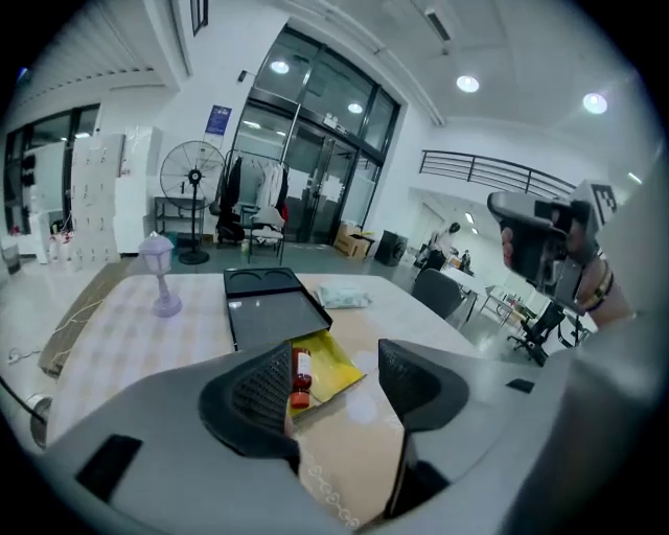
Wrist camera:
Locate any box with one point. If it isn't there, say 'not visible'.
<333, 368>
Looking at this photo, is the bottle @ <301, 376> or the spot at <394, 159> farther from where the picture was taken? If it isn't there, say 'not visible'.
The spot at <394, 159> is deeper.
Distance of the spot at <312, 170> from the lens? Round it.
I'd estimate 284 centimeters.
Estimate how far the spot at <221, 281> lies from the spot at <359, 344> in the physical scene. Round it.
Just about 44 centimeters.
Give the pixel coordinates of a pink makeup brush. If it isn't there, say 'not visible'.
not visible
